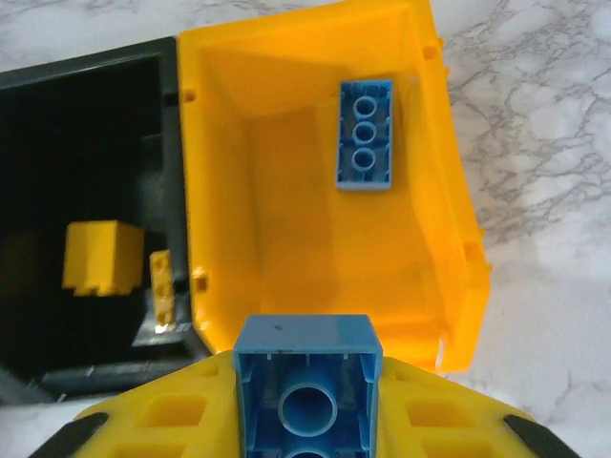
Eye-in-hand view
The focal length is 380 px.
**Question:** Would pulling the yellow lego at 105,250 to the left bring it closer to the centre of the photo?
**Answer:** no

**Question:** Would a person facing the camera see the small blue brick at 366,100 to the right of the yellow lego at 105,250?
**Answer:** no

